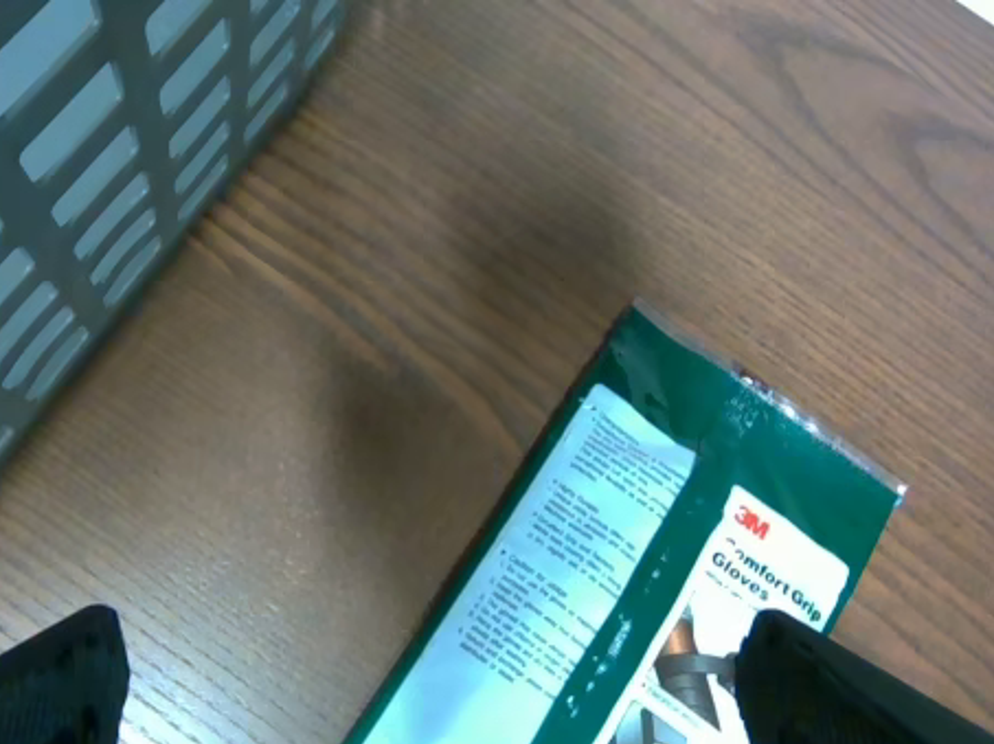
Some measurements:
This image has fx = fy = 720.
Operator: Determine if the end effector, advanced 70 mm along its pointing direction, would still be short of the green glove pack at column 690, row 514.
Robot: yes
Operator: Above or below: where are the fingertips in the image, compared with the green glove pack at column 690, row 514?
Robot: below
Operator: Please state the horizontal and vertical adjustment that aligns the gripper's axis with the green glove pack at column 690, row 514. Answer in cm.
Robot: 10.3 cm right; 9.3 cm down
